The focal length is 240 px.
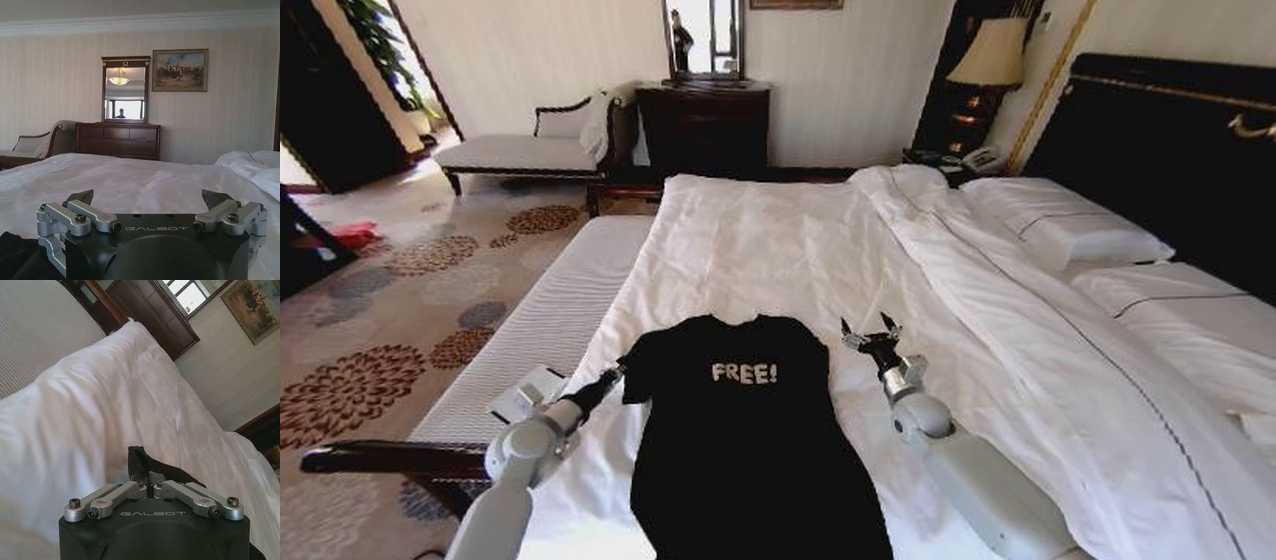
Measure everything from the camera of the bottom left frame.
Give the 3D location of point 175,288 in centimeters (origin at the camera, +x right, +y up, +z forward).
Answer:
(44.2, 165.9, 301.3)

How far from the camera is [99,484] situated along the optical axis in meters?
0.274

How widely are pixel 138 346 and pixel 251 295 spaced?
269.6 centimetres

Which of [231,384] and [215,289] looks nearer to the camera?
[215,289]

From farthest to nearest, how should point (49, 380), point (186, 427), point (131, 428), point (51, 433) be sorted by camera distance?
point (186, 427) > point (131, 428) > point (49, 380) > point (51, 433)

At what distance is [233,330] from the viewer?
125.47 inches

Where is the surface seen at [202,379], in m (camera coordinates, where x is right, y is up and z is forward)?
(0.906, 0.592, 3.495)

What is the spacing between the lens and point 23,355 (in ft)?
2.050

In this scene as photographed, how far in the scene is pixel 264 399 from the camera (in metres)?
3.528

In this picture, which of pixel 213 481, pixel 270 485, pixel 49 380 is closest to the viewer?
pixel 49 380

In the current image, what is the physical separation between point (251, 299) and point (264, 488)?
264.3 centimetres

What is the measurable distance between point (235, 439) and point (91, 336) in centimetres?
124.2

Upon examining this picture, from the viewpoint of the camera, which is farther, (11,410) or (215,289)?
(215,289)

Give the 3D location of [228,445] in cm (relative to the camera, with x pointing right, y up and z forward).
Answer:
(44.8, -13.1, 121.6)

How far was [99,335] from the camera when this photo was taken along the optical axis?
1.279 m

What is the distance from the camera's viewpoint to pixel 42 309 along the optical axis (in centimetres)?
89.0

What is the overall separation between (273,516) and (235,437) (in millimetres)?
776

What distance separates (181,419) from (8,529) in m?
0.636

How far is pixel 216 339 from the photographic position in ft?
10.674

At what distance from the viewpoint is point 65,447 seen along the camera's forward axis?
10.56 inches

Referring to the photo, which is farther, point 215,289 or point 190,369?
point 190,369

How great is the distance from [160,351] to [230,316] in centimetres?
230.6

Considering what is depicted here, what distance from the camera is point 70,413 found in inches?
12.66
